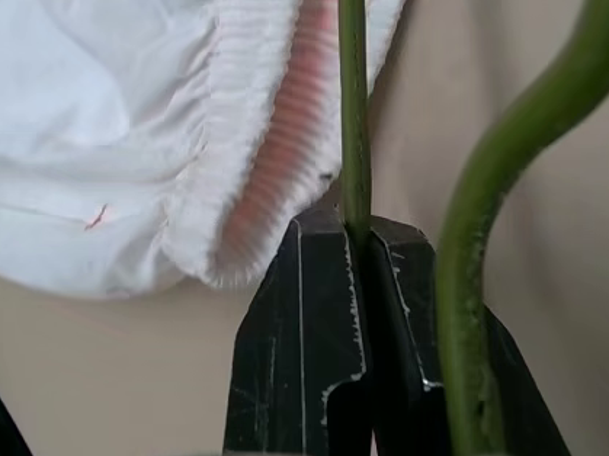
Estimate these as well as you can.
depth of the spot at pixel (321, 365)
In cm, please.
6 centimeters.
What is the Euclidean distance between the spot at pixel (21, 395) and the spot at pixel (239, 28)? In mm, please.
185 millimeters.
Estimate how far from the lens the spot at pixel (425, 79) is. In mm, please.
124 millimeters.
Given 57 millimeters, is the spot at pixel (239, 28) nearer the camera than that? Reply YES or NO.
NO.
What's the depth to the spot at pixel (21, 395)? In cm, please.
24 centimeters.
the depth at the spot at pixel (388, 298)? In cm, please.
7 centimeters.
